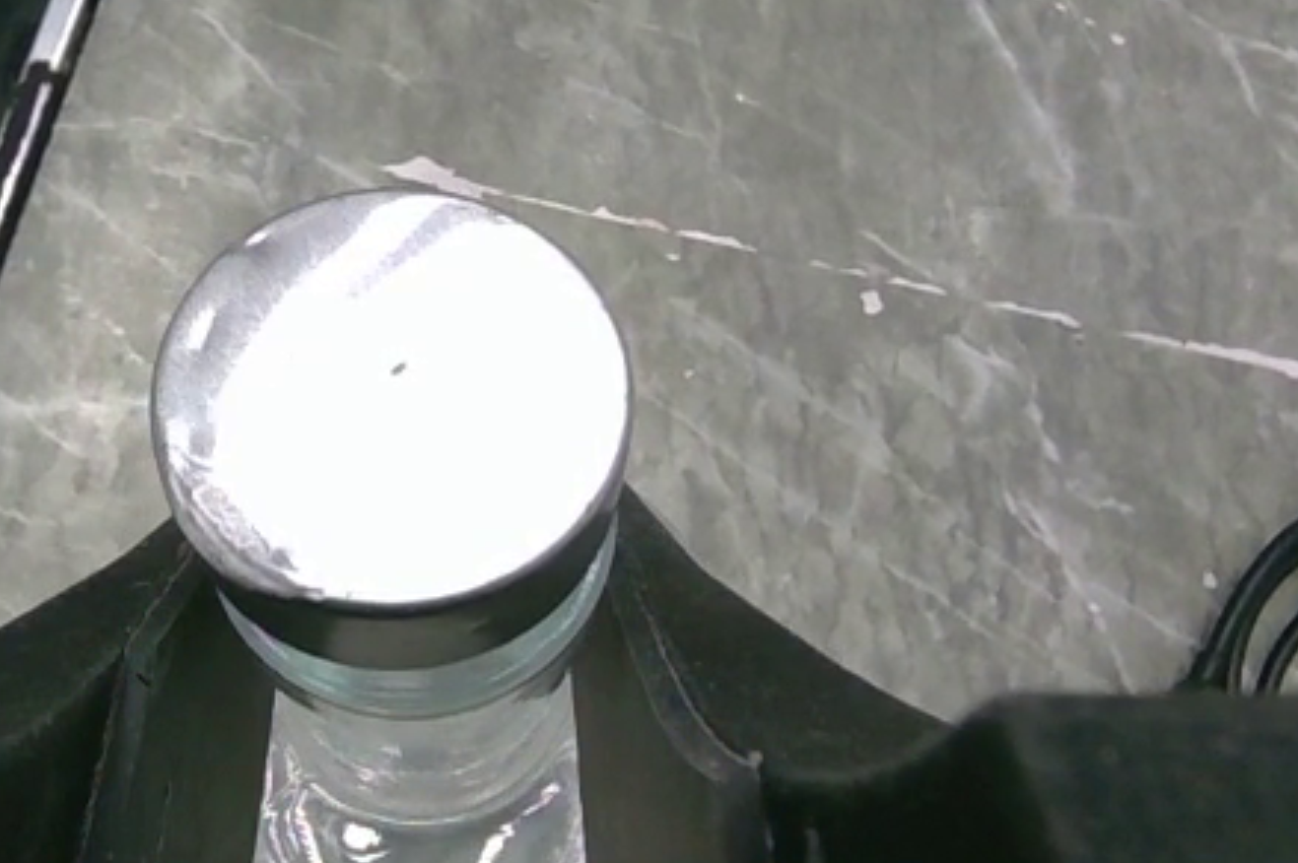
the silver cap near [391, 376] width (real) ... 0.032 metres
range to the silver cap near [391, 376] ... 0.088 metres
